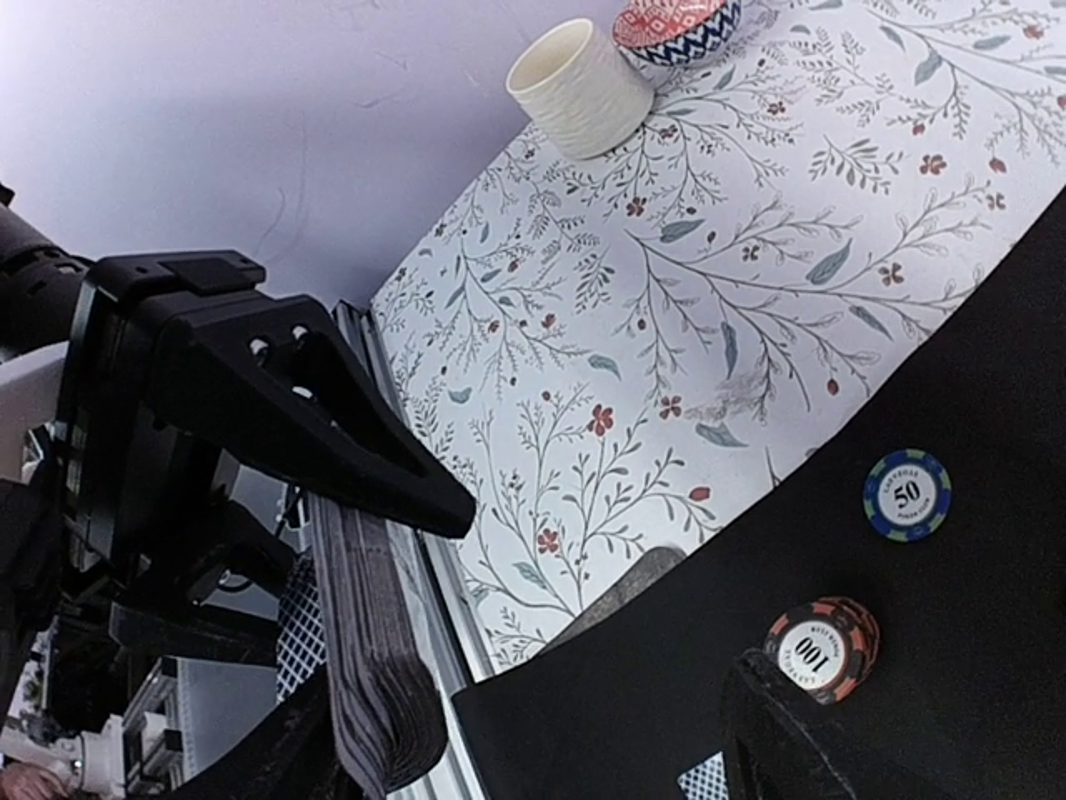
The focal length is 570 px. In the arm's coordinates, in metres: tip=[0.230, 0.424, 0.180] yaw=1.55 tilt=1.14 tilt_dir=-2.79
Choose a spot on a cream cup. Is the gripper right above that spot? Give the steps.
Cream cup: at (578, 85)
Where the gripper would land: (789, 682)
Error right in the image ≈ -0.027 m
Error up in the image ≈ 0.396 m
Image right, in the arm's axes = (cos(yaw), sin(yaw)) = (cos(1.55), sin(1.55)) = (0.021, 1.000)
Image up, in the arm's axes = (-sin(yaw), cos(yaw)) = (-1.000, 0.021)
Move = error right × image right + error up × image up = -0.027 × (0.021, 1.000) + 0.396 × (-1.000, 0.021) = (-0.397, -0.019) m
Goal = tip + move = (0.230, 0.424) + (-0.397, -0.019) = (-0.167, 0.405) m
Length of the move = √((-0.397)² + (-0.019)²) = 0.397 m
Lined up (within 0.02 m)? 0.397 ≥ 0.02, so no
